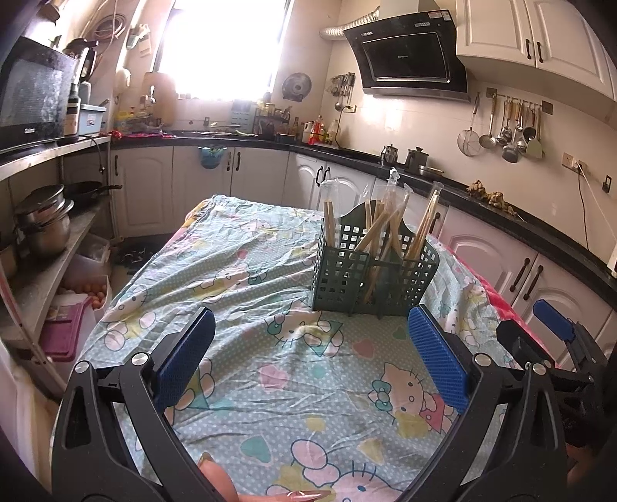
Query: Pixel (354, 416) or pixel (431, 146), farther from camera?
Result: pixel (431, 146)
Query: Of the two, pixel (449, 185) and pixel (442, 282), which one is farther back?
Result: pixel (449, 185)
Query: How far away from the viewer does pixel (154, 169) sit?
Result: 46.6 inches
